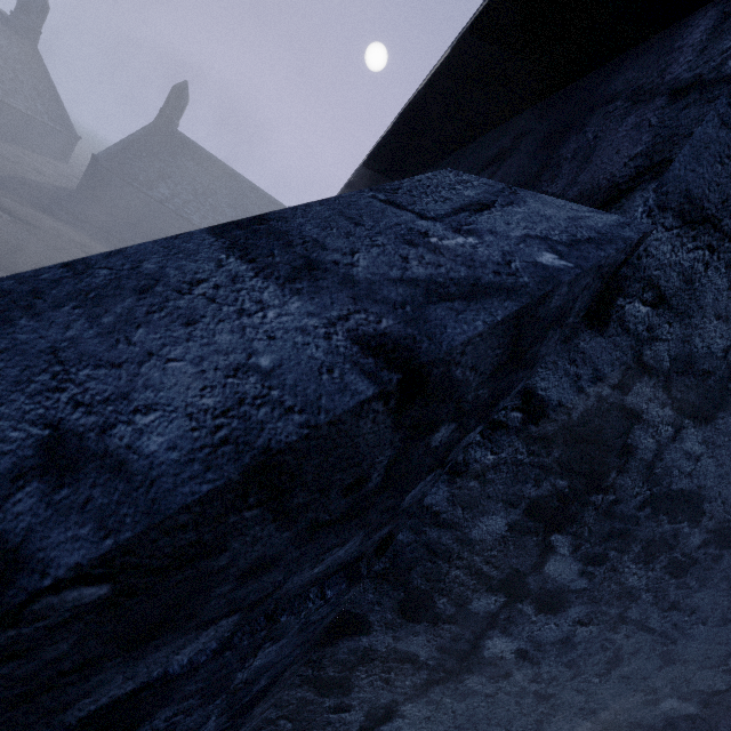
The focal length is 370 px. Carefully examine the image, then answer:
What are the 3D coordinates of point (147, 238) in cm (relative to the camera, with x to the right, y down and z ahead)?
(-1768, -1035, 2970)

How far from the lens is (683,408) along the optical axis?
1263 mm

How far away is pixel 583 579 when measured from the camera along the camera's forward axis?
4.70 feet

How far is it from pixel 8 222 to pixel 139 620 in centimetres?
2196

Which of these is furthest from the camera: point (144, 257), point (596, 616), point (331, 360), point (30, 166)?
point (30, 166)

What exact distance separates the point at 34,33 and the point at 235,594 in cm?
5676

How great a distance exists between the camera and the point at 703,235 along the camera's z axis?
1.07 metres

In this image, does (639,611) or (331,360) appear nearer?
(331,360)

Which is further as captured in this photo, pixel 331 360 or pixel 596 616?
pixel 596 616

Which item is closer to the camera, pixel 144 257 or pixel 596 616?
pixel 144 257

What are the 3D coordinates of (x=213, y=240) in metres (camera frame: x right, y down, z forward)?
(-0.35, -0.28, 0.83)

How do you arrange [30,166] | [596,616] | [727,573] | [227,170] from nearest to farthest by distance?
[596,616]
[727,573]
[30,166]
[227,170]

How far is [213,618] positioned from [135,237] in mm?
33175

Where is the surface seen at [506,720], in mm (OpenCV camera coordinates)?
(624, 1569, 1617)

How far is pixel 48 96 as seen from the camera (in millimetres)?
35719

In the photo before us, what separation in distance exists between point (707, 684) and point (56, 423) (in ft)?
9.73

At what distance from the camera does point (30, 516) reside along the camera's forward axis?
13.9 inches

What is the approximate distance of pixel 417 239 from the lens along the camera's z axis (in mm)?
841

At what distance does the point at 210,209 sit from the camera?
3356cm

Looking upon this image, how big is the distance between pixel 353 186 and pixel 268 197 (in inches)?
1468

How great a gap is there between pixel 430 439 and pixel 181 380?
1.70ft

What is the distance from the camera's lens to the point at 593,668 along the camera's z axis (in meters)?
1.63

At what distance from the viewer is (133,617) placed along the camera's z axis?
0.44 meters
